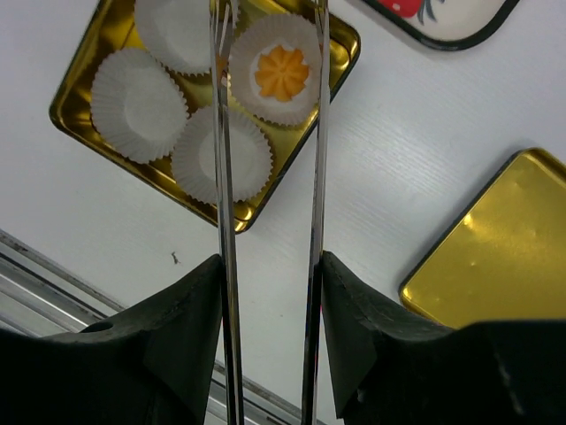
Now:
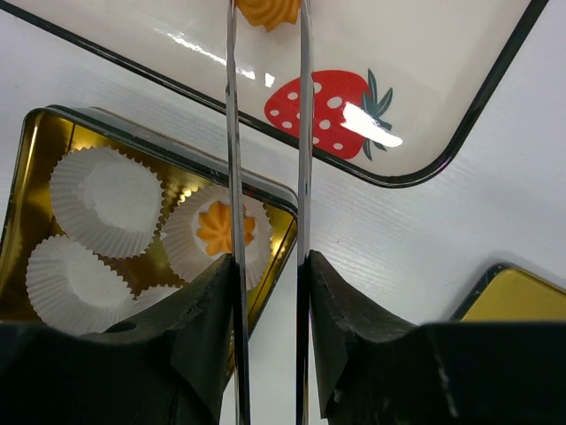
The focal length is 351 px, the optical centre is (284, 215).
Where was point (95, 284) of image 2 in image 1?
[148, 116]
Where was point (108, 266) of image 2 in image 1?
[172, 80]
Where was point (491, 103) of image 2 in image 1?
out of view
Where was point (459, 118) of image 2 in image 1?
out of view
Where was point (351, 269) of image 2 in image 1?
[387, 137]
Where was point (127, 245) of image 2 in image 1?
[192, 69]
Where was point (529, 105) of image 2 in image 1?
out of view
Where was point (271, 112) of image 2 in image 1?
out of view
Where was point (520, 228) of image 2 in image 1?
[547, 119]
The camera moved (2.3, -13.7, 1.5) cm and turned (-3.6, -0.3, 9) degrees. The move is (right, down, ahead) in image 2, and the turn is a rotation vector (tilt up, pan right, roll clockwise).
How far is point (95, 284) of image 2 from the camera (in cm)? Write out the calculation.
In image 1: (148, 116)
Lens distortion: small
Without the rotation = (148, 116) rotated by (3.6, 0.3, -9) degrees = (132, 115)
Parallax in y = 115 - 284 = -169 px
Pixels from centre = 115 - 215 = -100 px
Depth = (focal length · move down - pixels from centre · move ahead) / parallax = (351 · (-13.7) - (-100) · 1.5) / (-169) = (-4808.7 - (-150)) / (-169) = -4658.7 / (-169) = 27.6 cm
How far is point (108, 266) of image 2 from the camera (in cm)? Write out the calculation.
In image 1: (172, 80)
Lens distortion: small
Without the rotation = (172, 80) rotated by (3.6, 0.3, -9) degrees = (149, 74)
Parallax in y = 74 - 266 = -192 px
Pixels from centre = 74 - 215 = -141 px
Depth = (focal length · move down - pixels from centre · move ahead) / parallax = (351 · (-13.7) - (-141) · 1.5) / (-192) = (-4808.7 - (-211.5)) / (-192) = -4597.2 / (-192) = 23.9 cm
